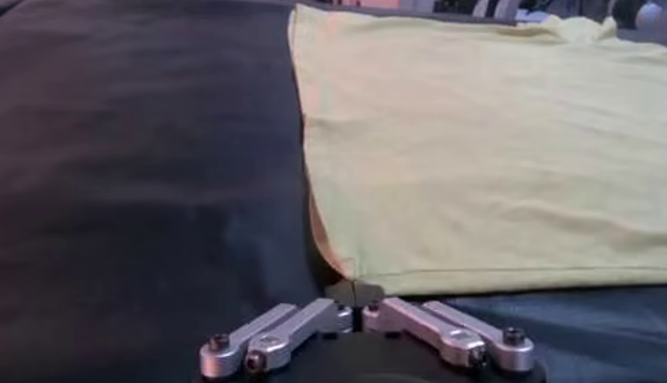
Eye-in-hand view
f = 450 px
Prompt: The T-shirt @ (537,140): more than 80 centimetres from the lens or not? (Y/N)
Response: N

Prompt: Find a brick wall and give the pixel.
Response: I can't spot any brick wall.

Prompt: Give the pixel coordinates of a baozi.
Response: I don't see a baozi.

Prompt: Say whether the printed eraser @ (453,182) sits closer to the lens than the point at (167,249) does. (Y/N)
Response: No printed eraser in view, so I can't say.

